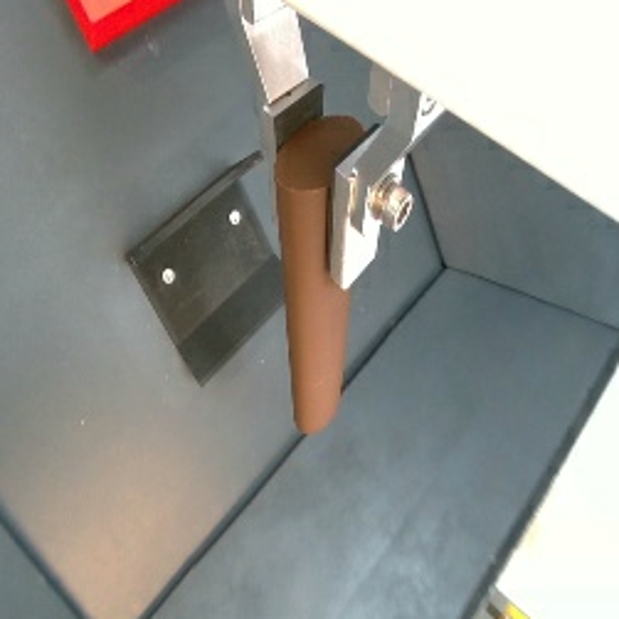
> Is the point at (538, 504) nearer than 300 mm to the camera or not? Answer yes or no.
No
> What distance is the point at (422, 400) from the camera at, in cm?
44.9 cm
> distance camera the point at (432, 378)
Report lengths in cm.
45.9 cm
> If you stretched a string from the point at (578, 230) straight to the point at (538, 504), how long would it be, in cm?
24.3 cm
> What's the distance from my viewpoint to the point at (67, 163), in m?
0.309 m
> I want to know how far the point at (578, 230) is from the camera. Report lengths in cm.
45.7 cm
